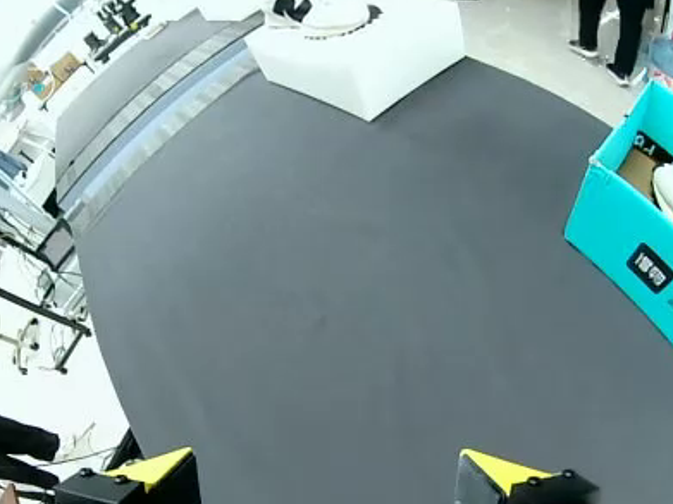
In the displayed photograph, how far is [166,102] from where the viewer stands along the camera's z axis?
1125mm

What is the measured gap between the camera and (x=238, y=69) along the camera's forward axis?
965 millimetres

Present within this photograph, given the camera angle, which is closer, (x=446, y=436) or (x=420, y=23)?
(x=446, y=436)

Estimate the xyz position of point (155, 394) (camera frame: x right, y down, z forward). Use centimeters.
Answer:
(-29.6, 22.0, 50.0)

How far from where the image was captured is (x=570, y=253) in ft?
1.379

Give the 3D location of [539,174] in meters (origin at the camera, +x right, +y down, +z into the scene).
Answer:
(0.313, -0.135, 0.495)

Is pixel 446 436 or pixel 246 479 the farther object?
pixel 246 479

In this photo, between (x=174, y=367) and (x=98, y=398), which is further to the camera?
(x=98, y=398)

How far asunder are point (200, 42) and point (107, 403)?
1.776 m

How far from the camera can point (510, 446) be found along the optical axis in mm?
329

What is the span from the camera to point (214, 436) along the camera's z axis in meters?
0.437

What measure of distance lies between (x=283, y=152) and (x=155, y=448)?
572 mm

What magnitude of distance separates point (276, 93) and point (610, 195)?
0.730 metres

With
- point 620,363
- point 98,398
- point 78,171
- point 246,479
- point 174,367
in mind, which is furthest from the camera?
point 98,398

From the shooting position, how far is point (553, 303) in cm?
39.6

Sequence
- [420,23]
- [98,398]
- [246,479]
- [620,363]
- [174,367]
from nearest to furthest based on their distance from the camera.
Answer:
[620,363], [246,479], [174,367], [420,23], [98,398]

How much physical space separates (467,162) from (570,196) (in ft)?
0.562

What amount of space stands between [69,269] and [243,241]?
1.676m

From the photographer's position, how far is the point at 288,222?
582 mm

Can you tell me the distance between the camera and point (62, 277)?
161.0 centimetres

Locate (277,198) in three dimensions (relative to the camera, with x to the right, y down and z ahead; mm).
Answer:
(-100, -94, 618)

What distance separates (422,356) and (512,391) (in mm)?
118

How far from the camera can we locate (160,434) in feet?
1.517
